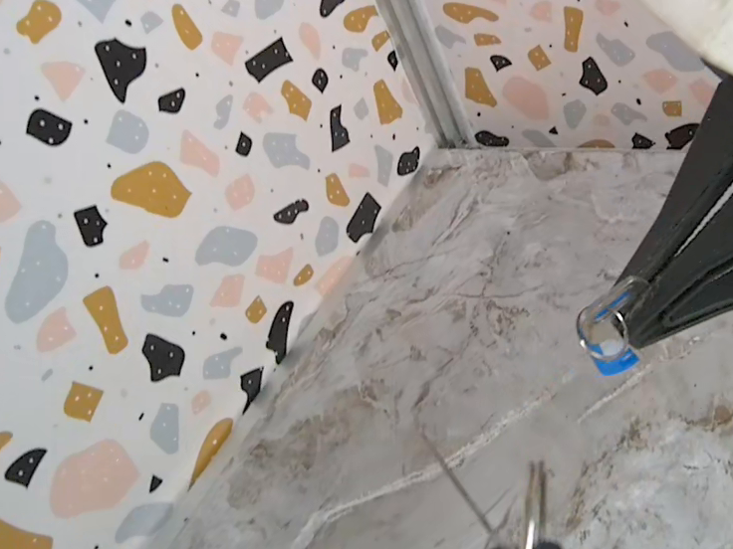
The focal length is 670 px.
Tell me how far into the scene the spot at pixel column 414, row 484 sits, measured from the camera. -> Maybe 50.2 centimetres.
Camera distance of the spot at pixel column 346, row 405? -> Its depth is about 58.6 centimetres.
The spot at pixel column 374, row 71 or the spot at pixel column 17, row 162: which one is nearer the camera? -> The closer one is the spot at pixel column 17, row 162.
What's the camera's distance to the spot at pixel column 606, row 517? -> About 41.7 centimetres from the camera.
